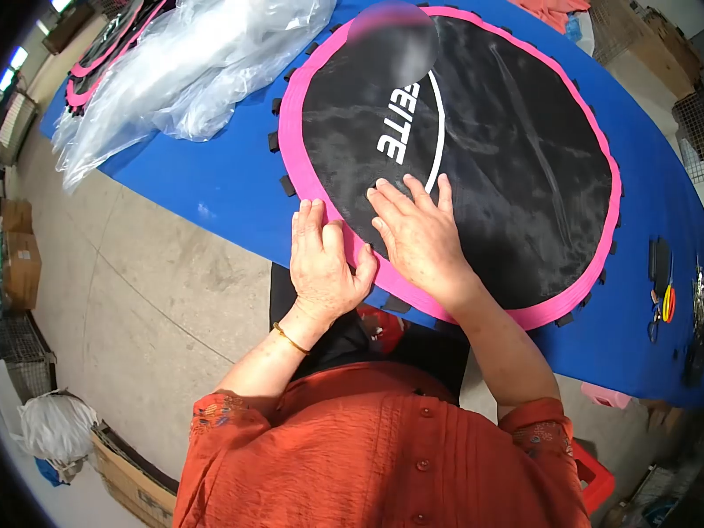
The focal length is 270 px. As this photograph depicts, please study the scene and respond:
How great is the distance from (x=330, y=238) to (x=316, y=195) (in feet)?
0.28

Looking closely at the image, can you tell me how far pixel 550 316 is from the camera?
1.137ft

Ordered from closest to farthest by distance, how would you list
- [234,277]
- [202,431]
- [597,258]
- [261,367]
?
[202,431]
[261,367]
[597,258]
[234,277]

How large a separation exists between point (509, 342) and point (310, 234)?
0.28 m

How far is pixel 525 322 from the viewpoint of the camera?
354 mm

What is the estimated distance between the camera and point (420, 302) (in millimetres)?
368

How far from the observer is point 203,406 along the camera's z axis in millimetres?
286

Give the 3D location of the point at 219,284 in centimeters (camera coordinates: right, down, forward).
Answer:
(-59.2, 9.1, 110.8)

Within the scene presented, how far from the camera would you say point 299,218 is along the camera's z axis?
1.210 feet

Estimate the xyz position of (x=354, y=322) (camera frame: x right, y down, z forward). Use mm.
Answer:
(5, 126, 581)

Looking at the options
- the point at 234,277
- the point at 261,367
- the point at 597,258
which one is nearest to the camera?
the point at 261,367

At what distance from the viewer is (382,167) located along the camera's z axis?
39.1 cm

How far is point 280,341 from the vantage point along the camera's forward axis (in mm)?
347

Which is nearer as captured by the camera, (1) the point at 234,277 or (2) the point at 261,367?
(2) the point at 261,367

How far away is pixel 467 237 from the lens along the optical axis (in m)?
0.38

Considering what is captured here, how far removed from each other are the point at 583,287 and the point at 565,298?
61mm

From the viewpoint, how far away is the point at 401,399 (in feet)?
0.84

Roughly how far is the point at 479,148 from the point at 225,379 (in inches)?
20.98

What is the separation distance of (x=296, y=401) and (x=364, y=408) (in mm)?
205

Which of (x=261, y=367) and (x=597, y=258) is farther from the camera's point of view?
(x=597, y=258)

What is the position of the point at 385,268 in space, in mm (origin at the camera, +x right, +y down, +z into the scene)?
(47, 7, 379)

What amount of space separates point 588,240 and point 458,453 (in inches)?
18.33
